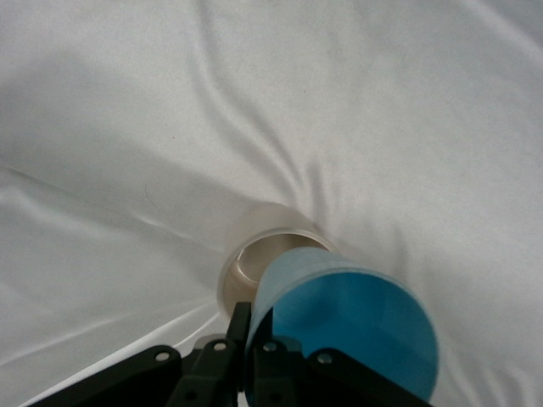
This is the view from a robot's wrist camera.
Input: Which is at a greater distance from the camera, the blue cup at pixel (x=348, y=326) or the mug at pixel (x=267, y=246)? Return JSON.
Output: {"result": "mug"}
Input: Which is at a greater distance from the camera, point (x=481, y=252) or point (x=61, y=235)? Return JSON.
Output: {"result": "point (x=481, y=252)"}
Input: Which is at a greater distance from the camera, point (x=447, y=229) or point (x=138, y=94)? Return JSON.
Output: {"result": "point (x=447, y=229)"}
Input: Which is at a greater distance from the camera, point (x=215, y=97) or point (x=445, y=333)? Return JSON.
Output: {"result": "point (x=445, y=333)"}
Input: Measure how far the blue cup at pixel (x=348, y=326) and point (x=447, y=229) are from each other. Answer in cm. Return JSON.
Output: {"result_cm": 19.4}
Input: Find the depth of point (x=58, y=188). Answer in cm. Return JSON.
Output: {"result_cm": 27.6}
